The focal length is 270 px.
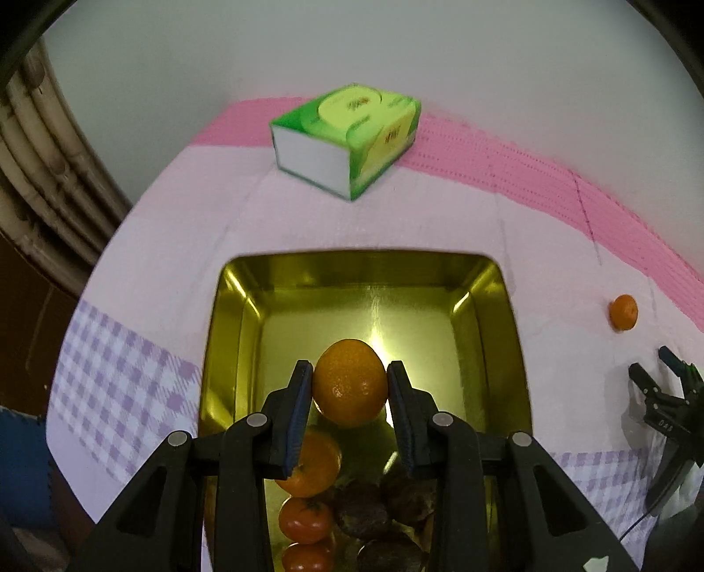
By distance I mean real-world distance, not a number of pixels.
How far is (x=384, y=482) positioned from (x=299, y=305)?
0.13 metres

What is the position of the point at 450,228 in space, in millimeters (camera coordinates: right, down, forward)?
(90, -64, 226)

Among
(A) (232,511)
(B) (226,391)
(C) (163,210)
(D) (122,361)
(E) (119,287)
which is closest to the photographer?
(A) (232,511)

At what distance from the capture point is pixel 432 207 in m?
0.24

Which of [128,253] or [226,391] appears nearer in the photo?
[226,391]

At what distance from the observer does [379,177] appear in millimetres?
253

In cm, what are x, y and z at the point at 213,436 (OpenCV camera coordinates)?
(-4.5, 4.5, 7.3)

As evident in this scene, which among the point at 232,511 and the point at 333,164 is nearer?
the point at 232,511

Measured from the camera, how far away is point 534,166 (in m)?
0.28

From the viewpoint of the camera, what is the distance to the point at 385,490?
0.13 meters

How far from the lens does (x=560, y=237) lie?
0.752ft

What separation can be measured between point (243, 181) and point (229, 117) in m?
0.19

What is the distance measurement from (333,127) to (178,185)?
0.664 ft

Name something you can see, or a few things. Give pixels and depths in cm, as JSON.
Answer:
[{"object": "orange", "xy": [350, 382], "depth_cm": 10.9}, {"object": "gold tin", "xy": [506, 334], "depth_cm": 14.4}]

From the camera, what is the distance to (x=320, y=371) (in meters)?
0.11

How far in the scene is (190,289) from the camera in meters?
0.20

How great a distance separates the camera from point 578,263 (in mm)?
215

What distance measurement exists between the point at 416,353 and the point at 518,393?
0.07 meters
